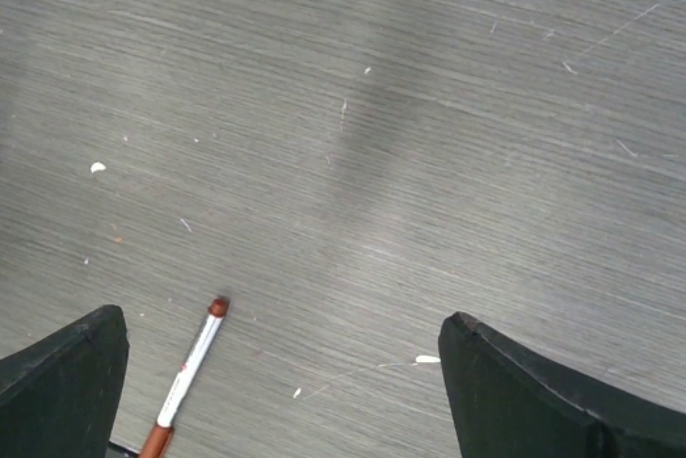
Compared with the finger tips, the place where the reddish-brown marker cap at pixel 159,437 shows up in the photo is lower.
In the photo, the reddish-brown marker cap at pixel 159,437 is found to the left of the gripper.
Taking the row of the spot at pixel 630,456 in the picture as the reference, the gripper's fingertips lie above it.
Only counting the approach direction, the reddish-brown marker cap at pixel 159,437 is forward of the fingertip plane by 0.07 m.
